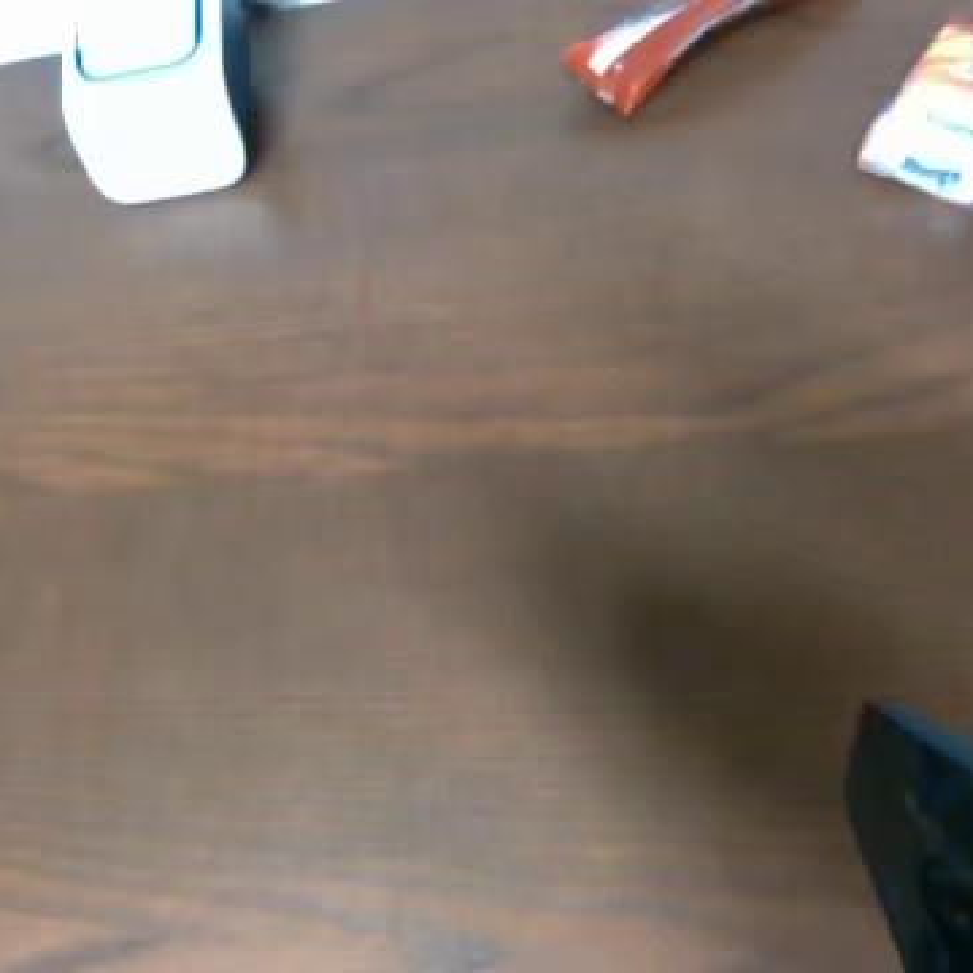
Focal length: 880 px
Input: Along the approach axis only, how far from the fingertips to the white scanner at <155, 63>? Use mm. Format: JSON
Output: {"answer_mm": 419}
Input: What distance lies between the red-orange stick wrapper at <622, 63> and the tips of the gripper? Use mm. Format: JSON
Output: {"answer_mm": 431}
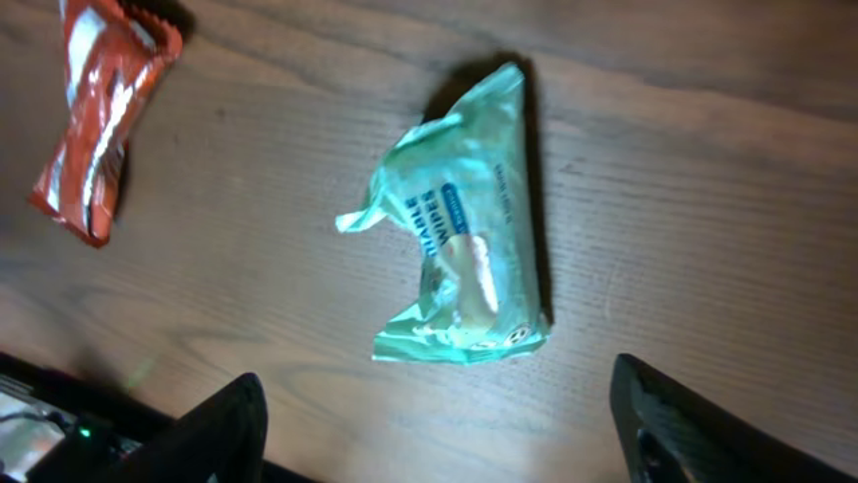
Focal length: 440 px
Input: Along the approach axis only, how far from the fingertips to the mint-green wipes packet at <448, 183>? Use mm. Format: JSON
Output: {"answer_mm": 67}
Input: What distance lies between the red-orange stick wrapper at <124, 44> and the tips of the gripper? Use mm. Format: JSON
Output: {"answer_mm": 187}
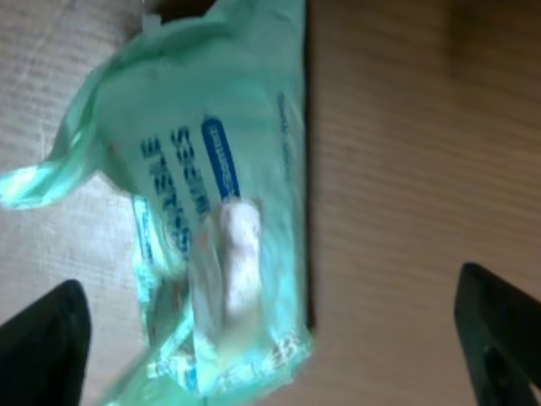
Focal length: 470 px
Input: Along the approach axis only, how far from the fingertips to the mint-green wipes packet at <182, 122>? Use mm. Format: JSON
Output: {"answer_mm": 13}
